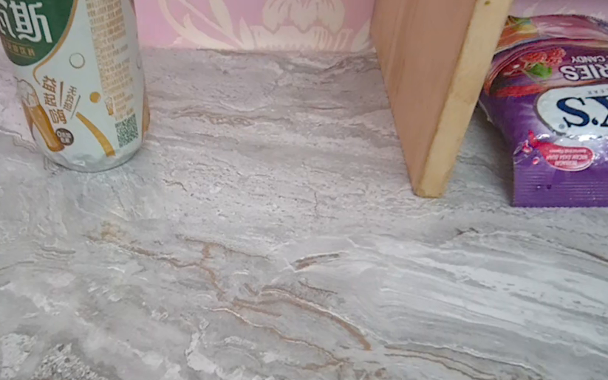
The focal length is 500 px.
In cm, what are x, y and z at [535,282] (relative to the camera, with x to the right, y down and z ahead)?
(10.3, 4.1, 23.8)

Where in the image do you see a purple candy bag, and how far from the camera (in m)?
[607,114], 0.293 m

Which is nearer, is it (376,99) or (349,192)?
(349,192)

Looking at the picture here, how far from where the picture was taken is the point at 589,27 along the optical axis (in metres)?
0.35

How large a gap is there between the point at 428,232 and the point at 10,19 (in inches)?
8.39

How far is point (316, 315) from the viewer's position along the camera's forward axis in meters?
0.21

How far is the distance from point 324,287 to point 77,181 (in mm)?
146

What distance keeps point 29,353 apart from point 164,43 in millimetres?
303

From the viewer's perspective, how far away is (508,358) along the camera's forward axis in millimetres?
204

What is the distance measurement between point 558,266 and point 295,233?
123 mm

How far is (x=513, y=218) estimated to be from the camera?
272 millimetres

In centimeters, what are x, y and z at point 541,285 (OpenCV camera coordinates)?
(10.5, 4.2, 23.7)

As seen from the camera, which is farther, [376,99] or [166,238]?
[376,99]

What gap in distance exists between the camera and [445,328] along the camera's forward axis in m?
0.21

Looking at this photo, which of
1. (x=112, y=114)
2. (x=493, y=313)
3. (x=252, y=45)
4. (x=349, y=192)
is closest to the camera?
(x=493, y=313)

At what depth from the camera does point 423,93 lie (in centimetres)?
28.1

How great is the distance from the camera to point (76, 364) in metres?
0.18

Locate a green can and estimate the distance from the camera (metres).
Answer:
(63,22), 0.217 metres

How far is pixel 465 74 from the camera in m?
0.24
